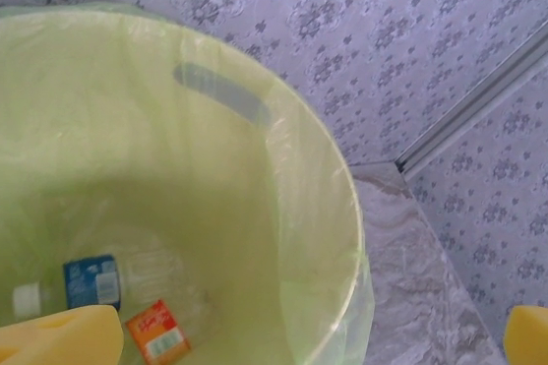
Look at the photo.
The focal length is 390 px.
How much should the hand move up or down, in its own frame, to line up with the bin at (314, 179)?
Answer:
Down 5.8 cm
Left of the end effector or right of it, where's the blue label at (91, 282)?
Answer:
Left
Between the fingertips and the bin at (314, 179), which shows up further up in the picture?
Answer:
The bin at (314, 179)
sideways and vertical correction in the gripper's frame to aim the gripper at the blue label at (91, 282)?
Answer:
Left 21.5 cm; down 18.0 cm
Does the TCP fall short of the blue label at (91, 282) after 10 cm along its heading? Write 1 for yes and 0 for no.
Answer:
1
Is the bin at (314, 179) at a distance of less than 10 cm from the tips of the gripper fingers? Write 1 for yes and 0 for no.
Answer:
0
